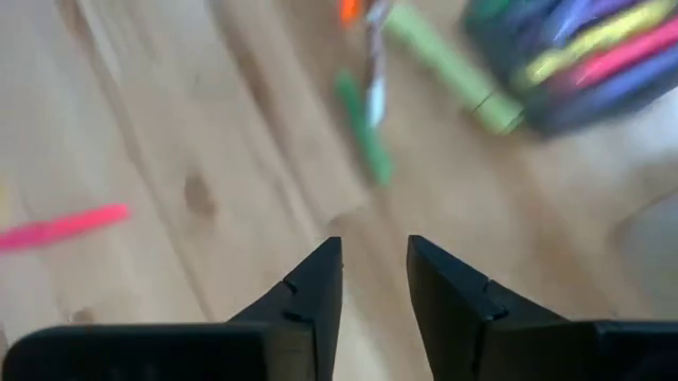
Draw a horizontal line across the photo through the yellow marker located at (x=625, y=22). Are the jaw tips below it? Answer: Yes
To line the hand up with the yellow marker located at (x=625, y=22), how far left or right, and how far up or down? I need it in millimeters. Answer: Right by 187 millimeters, up by 83 millimeters
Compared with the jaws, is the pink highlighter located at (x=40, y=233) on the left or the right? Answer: Left
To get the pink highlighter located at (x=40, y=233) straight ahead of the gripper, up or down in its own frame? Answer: Down
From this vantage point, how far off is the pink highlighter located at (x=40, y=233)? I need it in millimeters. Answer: Approx. 240 millimeters
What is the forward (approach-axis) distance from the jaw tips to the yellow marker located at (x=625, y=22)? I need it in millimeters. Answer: Approx. 172 millimeters
